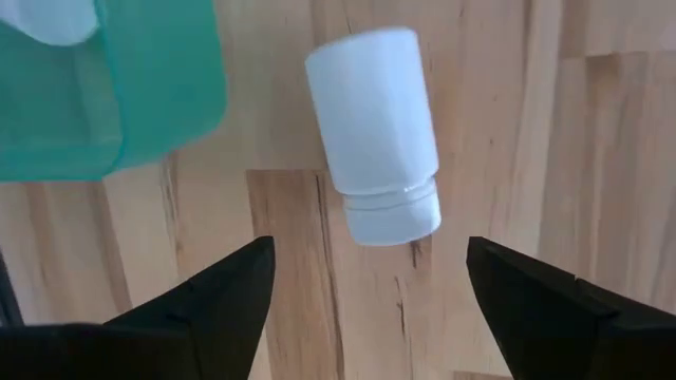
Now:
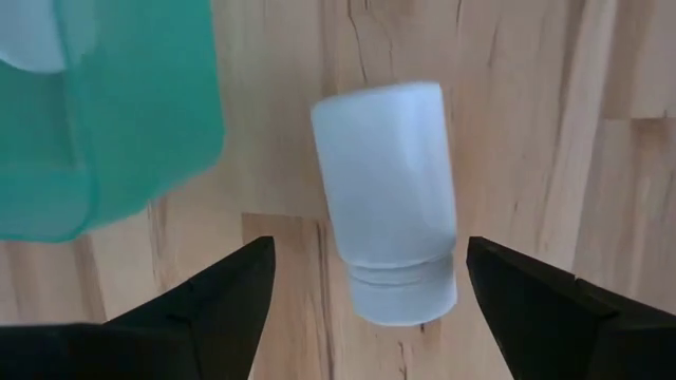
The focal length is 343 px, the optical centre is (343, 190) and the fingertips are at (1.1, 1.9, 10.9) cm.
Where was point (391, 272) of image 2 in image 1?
[382, 197]
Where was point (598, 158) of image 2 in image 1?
[559, 94]
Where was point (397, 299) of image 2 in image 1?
[388, 219]
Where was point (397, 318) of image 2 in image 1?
[390, 237]
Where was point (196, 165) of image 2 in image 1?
[204, 122]
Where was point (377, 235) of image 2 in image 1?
[368, 165]
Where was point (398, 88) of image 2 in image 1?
[379, 32]
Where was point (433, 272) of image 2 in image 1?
[418, 193]
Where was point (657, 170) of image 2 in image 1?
[611, 103]
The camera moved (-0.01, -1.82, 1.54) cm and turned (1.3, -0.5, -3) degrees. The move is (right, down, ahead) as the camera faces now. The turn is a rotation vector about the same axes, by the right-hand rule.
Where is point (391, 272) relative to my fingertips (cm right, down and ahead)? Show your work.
Match in image 1: (382, 197)
Lens distortion: small
Corrected for the turn = (382, 197) rotated by (-1.3, 0.5, 3) degrees = (384, 207)
Shift in y = 207 - 272 = -65 px
Pixels from centre = 207 - 190 = 17 px
Depth = (focal length * move down - pixels from centre * move ahead) / shift = (343 * (-1.82) - 17 * 1.54) / (-65) = (-624.26 - 26.18) / (-65) = -650.44 / (-65) = 10.0 cm
Right of the camera = (x - centre x) * depth / focal length = (391 - 343) * 10.0 / 343 = 1.4 cm
Down from the camera = (y - centre y) * depth / focal length = (272 - 190) * 10.0 / 343 = 2.4 cm
From the fingertips = (right, down, depth) - fingertips = (1.4, 2.4, 10.0) - (1.1, 1.9, 10.9) = (0.3, 0.5, -0.9) cm
Between the fingers? yes
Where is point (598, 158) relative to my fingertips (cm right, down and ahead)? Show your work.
Match in image 1: (559, 94)
Lens distortion: small
Corrected for the turn = (559, 94) rotated by (-1.3, 0.5, 3) degrees = (566, 113)
Shift in y = 113 - 158 = -45 px
Pixels from centre = 113 - 190 = -77 px
Depth = (focal length * move down - pixels from centre * move ahead) / shift = (343 * (-1.82) - (-77) * 1.54) / (-45) = (-624.26 - (-118.58)) / (-45) = -505.68 / (-45) = 11.2 cm
Right of the camera = (x - centre x) * depth / focal length = (598 - 343) * 11.2 / 343 = 8.3 cm
Down from the camera = (y - centre y) * depth / focal length = (158 - 190) * 11.2 / 343 = -1.0 cm
From the fingertips = (right, down, depth) - fingertips = (8.3, -1.0, 11.2) - (1.1, 1.9, 10.9) = (7.2, -2.9, 0.3) cm
Between the fingers? no
